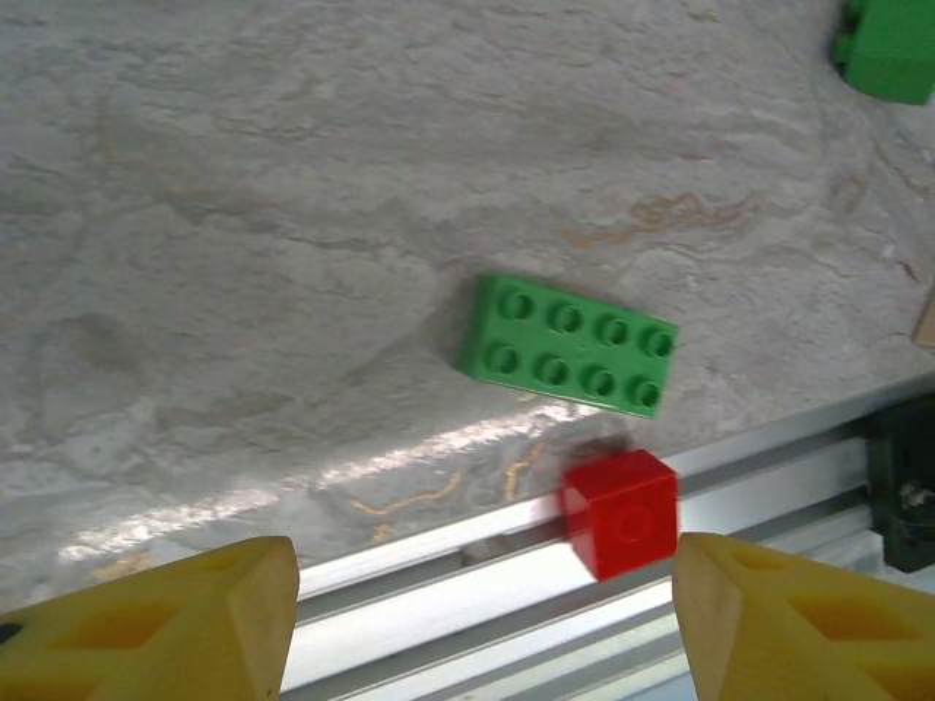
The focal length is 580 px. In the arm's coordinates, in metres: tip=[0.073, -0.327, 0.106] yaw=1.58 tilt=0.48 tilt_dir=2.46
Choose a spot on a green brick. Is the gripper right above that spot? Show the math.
Green brick: at (541, 339)
Where the gripper would land: (391, 439)
Error right in the image ≈ 0.042 m
Error up in the image ≈ 0.032 m
Image right, in the arm's axes = (cos(yaw), sin(yaw)) = (cos(1.58), sin(1.58)) = (-0.009, 1.000)
Image up, in the arm's axes = (-sin(yaw), cos(yaw)) = (-1.000, -0.009)
Move = error right × image right + error up × image up = 0.042 × (-0.009, 1.000) + 0.032 × (-1.000, -0.009) = (-0.032, 0.042) m
Goal = tip + move = (0.073, -0.327) + (-0.032, 0.042) = (0.041, -0.285) m
Length of the move = √((-0.032)² + 0.042²) = 0.053 m
Lined up (within 0.02 m)? 0.053 ≥ 0.02, so no
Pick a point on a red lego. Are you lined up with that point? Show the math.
Red lego: at (618, 497)
Where the gripper would land: (391, 439)
Error right in the image ≈ 0.067 m
Error up in the image ≈ -0.019 m
Image right, in the arm's axes = (cos(yaw), sin(yaw)) = (cos(1.58), sin(1.58)) = (-0.009, 1.000)
Image up, in the arm's axes = (-sin(yaw), cos(yaw)) = (-1.000, -0.009)
Move = error right × image right + error up × image up = 0.067 × (-0.009, 1.000) + (-0.019) × (-1.000, -0.009) = (0.018, 0.067) m
Goal = tip + move = (0.073, -0.327) + (0.018, 0.067) = (0.091, -0.260) m
Length of the move = √(0.018² + 0.067²) = 0.069 m
Lined up (within 0.02 m)? 0.069 ≥ 0.02, so no
